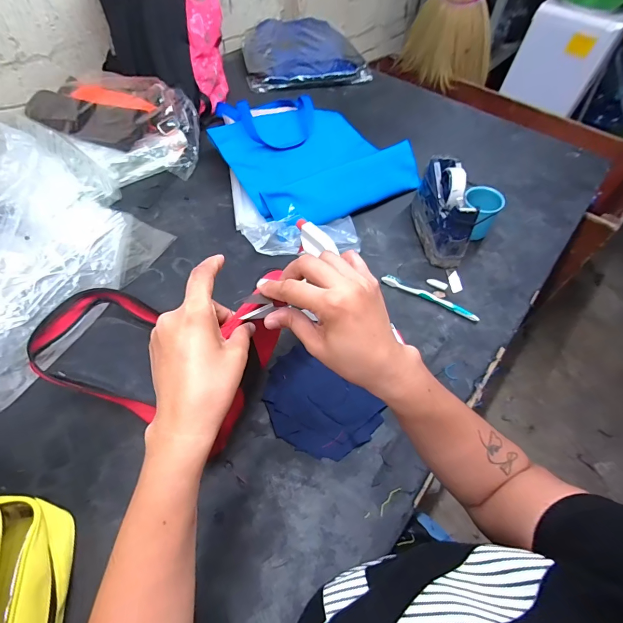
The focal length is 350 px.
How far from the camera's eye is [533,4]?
1.890m

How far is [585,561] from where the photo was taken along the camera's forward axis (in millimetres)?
196

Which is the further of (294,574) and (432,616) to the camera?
(294,574)

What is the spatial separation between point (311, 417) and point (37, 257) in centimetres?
54.5

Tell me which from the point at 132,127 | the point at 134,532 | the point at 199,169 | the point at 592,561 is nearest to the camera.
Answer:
the point at 592,561

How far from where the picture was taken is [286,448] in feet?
1.542

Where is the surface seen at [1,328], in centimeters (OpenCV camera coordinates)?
(-48.3, 2.8, 52.9)

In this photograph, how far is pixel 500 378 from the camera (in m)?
1.440

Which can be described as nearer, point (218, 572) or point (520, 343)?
point (218, 572)

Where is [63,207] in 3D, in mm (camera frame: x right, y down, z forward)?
(-507, -210, 712)

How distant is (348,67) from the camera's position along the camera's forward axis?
1.120m

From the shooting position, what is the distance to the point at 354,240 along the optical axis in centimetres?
65.8

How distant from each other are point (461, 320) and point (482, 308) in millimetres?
54

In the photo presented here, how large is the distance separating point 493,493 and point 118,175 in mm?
875

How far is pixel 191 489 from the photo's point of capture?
22.8 cm

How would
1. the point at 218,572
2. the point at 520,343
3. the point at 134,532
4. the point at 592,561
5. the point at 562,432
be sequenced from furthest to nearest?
1. the point at 520,343
2. the point at 562,432
3. the point at 218,572
4. the point at 134,532
5. the point at 592,561

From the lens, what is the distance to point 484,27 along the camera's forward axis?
149.5cm

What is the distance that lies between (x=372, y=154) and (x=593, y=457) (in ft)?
4.601

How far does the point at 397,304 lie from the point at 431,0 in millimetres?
1628

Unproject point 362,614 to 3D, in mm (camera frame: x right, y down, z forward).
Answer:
(37, 222, 245)

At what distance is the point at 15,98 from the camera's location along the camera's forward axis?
882 millimetres

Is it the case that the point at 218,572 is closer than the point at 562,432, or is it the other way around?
the point at 218,572

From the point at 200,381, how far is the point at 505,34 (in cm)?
251.2
